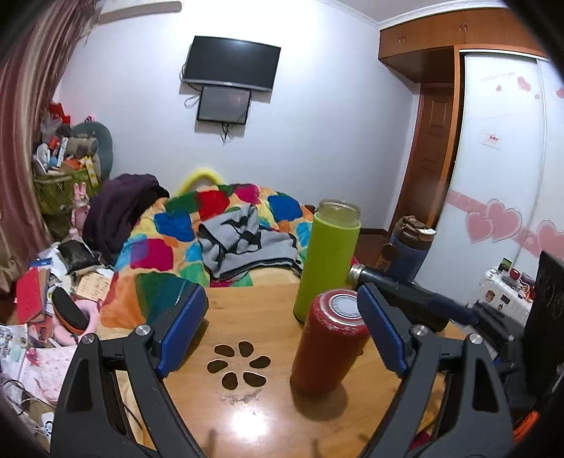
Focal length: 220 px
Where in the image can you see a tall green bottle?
column 325, row 269
